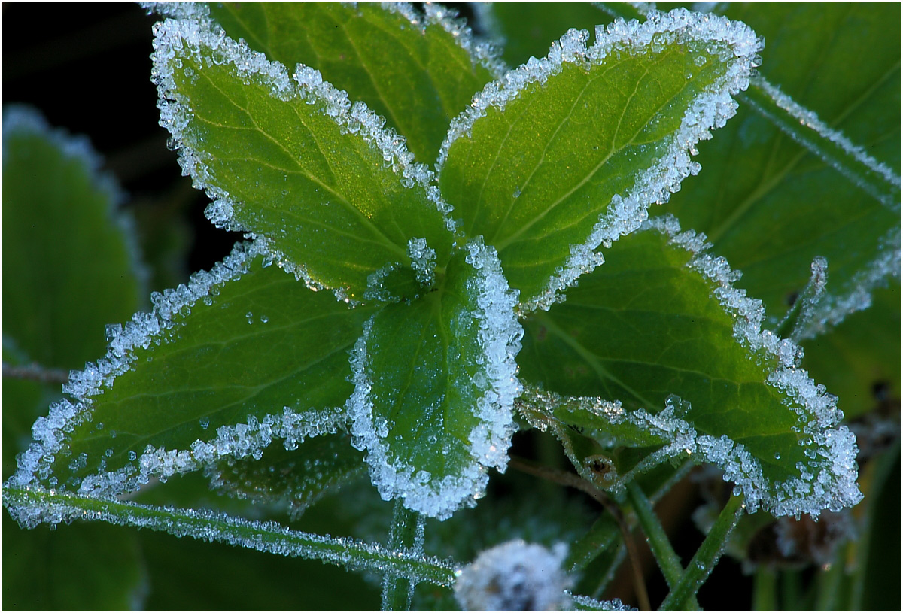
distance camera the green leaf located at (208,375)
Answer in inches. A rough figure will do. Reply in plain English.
The z-distance from the camera to the green leaf located at (208,375) is 3 inches.

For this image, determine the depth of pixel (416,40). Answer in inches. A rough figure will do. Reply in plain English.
The camera sees pixel (416,40) at a depth of 4 inches.

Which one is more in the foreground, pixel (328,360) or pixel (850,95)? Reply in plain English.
Of pixel (328,360) and pixel (850,95), the camera is closer to pixel (328,360).

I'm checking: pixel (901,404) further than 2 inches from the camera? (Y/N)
Y.

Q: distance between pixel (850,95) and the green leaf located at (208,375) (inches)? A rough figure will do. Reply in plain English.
Pixel (850,95) and the green leaf located at (208,375) sit about 3 inches from each other.

